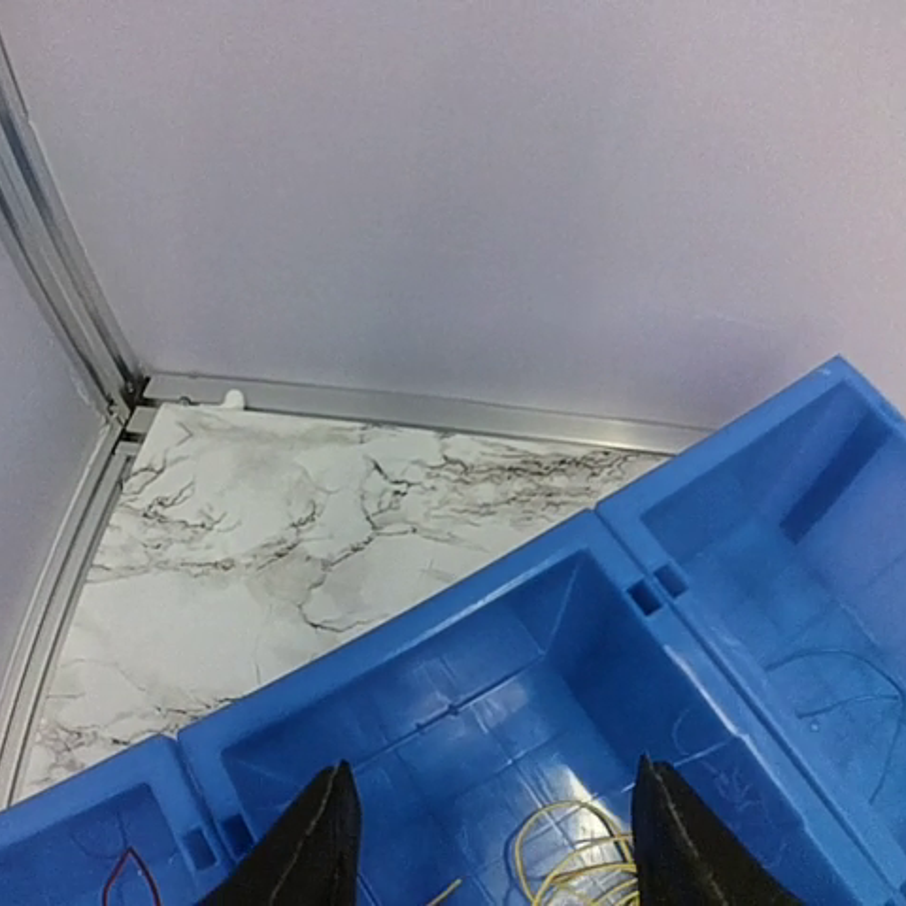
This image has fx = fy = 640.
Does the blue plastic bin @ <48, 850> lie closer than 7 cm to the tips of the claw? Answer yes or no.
no
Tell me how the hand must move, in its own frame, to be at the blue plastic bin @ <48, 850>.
14.4 cm to the left, 8.7 cm down, 1.8 cm forward
